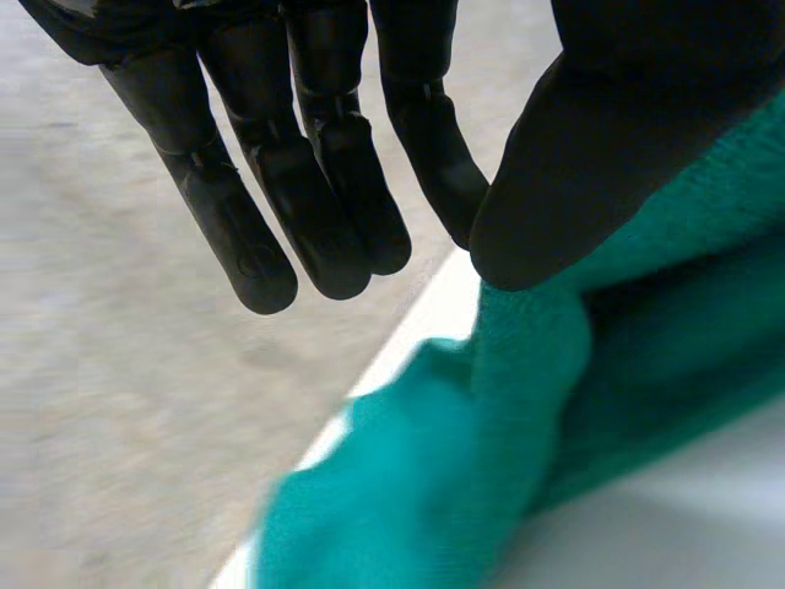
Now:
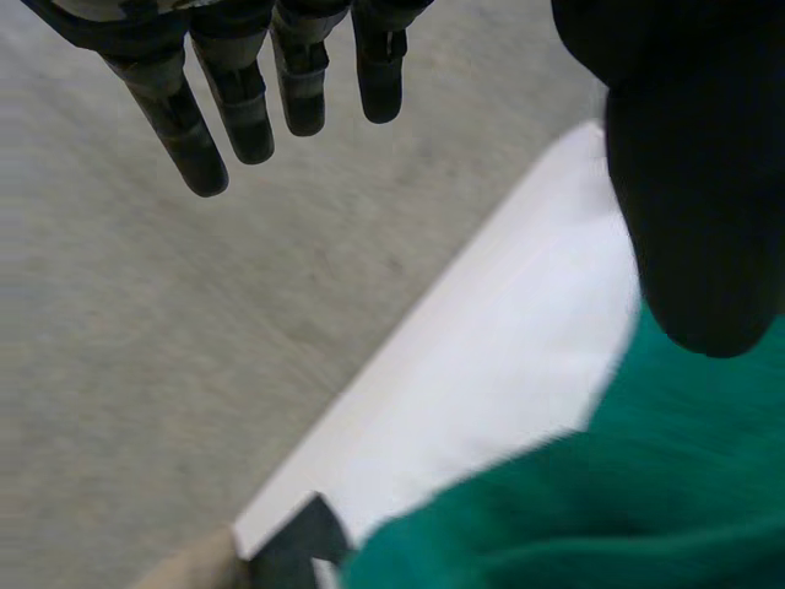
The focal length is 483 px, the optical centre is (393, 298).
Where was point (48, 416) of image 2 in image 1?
out of view
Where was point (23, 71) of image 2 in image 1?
out of view
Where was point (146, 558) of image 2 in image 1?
out of view
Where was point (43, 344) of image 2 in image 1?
out of view
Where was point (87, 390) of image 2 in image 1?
out of view
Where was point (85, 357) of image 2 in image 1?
out of view
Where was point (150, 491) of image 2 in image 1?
out of view
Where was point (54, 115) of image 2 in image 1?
out of view
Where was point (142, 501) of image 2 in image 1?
out of view
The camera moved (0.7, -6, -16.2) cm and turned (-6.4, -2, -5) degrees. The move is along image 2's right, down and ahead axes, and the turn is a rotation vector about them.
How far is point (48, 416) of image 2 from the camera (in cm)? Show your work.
Match in image 1: out of view, so can't triangulate
Depth ≈ 57.1 cm
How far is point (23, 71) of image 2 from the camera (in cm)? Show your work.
Match in image 1: out of view, so can't triangulate
Depth ≈ 59.6 cm
